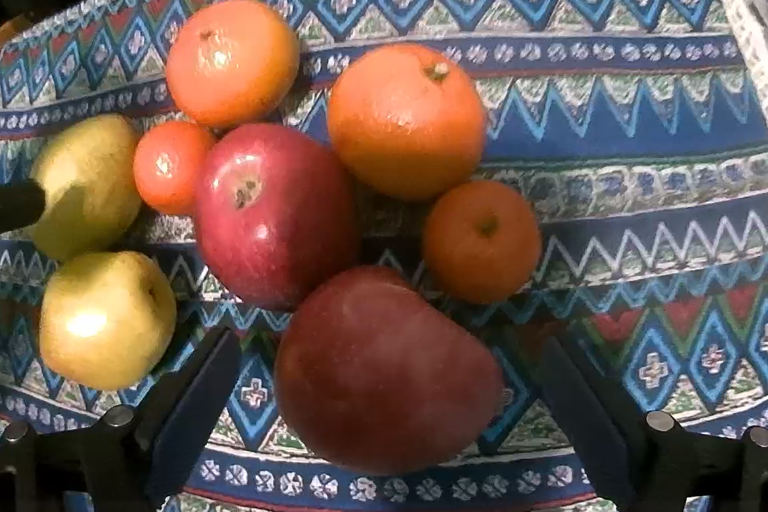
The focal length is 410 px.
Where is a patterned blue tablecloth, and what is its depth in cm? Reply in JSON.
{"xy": [636, 141], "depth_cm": 17.2}
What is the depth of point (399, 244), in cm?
18.0
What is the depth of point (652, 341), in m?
0.150
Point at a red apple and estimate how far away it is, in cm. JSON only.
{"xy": [272, 214], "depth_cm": 13.2}
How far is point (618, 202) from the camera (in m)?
0.167
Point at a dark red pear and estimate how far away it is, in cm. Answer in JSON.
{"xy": [385, 373], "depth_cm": 10.1}
